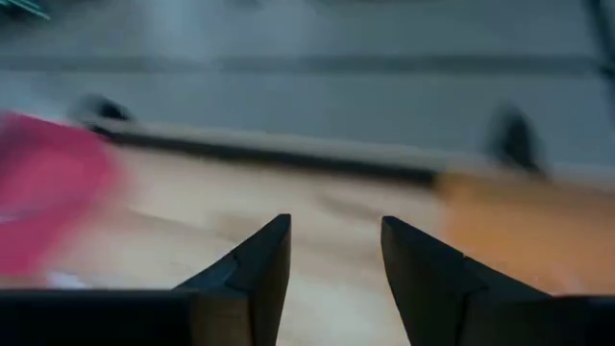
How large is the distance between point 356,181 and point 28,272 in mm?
392

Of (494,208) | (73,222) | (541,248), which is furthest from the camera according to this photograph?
(73,222)

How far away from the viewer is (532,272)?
0.251 meters

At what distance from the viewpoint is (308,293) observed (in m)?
0.281

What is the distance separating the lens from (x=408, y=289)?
0.084 m

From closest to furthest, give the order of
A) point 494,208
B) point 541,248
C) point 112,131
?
point 541,248
point 494,208
point 112,131

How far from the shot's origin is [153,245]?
346 millimetres

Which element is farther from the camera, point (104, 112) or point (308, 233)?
point (104, 112)

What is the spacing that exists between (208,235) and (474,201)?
0.896 ft

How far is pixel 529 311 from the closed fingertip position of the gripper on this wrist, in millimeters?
68

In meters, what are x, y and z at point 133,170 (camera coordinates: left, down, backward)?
(0.240, -0.005, -0.430)

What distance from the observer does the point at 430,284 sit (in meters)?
0.072

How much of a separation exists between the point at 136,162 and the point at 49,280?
17.0 cm

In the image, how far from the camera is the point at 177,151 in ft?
1.424

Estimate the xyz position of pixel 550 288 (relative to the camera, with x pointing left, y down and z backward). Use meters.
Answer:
(-0.190, 0.089, -0.242)

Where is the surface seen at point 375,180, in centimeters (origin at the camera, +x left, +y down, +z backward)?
(-7.4, 0.6, -33.8)

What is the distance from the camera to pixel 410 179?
1.068 feet

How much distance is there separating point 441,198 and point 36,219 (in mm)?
440

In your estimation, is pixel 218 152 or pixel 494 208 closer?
pixel 494 208

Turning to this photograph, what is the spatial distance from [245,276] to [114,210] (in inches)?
15.76

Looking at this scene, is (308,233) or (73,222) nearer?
(308,233)

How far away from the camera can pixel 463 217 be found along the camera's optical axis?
29.1cm

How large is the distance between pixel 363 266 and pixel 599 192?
205 mm

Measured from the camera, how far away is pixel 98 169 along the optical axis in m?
0.401

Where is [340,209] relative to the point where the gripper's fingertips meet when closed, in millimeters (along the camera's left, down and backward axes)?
(-24, 18, -217)

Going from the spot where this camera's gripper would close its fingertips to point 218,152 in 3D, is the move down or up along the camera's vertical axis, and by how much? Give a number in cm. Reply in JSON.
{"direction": "up", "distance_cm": 4.7}

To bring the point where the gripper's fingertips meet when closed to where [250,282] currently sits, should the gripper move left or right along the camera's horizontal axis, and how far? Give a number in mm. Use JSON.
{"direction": "left", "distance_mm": 22}
